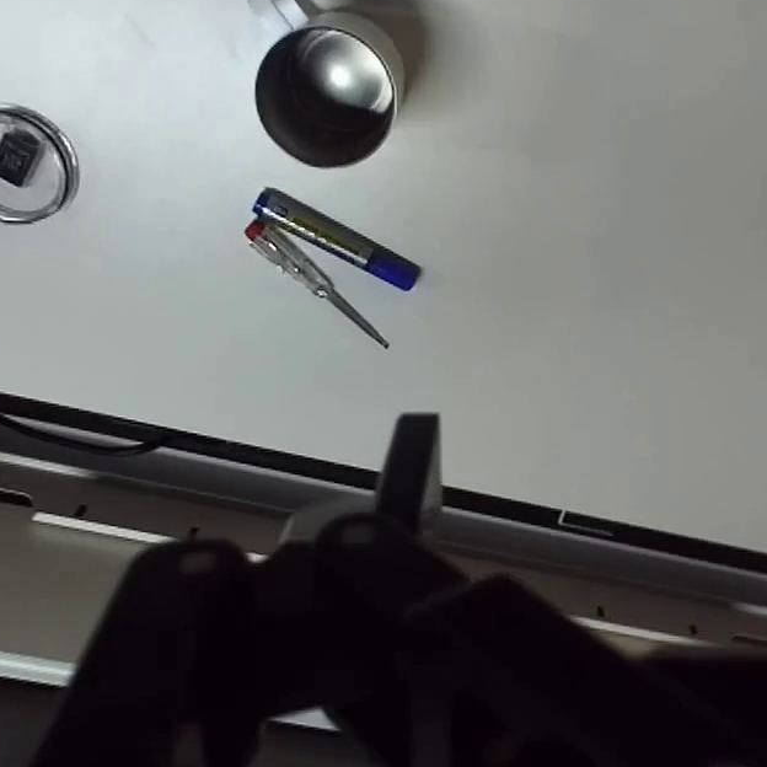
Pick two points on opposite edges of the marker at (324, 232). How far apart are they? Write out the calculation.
Physical size ≈ 12.9 cm
Edges: (258, 196), (416, 282)
Size in pixels = √((416 − 258)² + (282 − 196)²) = 180 px
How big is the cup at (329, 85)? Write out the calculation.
Physical size ≈ 9.6 cm
Edges: (324, 11), (335, 166)
Size in pixels = √((335 − 324)² + (166 − 11)²) = 155 px
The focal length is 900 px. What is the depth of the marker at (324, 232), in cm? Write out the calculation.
Distance = focal length × physical size / size in pixels = 900 × 12.9 / 180 = 64.5 cm
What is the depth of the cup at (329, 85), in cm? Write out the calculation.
Distance = focal length × physical size / size in pixels = 900 × 9.6 / 155 = 55.7 cm
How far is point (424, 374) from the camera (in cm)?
73.6
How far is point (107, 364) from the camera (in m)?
0.715
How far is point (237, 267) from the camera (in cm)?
68.5
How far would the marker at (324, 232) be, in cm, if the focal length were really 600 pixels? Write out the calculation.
Distance = focal length × physical size / size in pixels = 600 × 12.9 / 180 = 43.0 cm
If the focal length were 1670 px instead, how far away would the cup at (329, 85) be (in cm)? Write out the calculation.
Distance = focal length × physical size / size in pixels = 1670 × 9.6 / 155 = 103.4 cm
